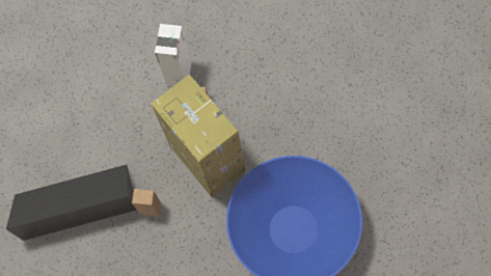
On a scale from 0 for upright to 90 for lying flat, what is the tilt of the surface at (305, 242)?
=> about 88°
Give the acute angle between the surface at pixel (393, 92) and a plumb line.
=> about 90°
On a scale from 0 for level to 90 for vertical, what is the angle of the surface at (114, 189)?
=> about 47°
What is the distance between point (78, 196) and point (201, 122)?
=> about 20.6 centimeters
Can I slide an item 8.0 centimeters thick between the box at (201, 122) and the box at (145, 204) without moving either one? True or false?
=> false
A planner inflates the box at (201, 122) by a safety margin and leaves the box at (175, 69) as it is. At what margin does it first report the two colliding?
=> about 5.0 centimeters
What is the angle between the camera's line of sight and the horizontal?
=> about 71°
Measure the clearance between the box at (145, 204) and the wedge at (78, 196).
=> about 0.5 centimeters
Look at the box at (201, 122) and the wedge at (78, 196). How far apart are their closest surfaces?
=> about 5.9 centimeters
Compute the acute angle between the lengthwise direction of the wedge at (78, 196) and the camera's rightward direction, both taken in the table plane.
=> about 15°
